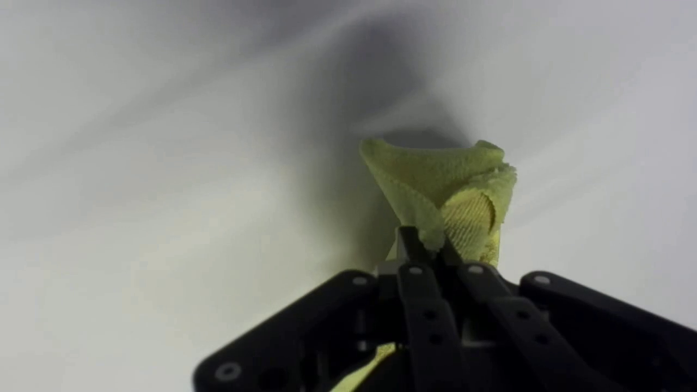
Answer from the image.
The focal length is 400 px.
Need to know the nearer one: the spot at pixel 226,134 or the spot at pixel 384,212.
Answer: The spot at pixel 226,134 is closer.
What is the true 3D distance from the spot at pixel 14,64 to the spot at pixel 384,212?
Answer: About 22.2 centimeters apart.
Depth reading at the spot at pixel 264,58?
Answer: Roughly 22.0 centimeters from the viewpoint.
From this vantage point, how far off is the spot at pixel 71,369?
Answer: About 27.9 centimeters from the camera.
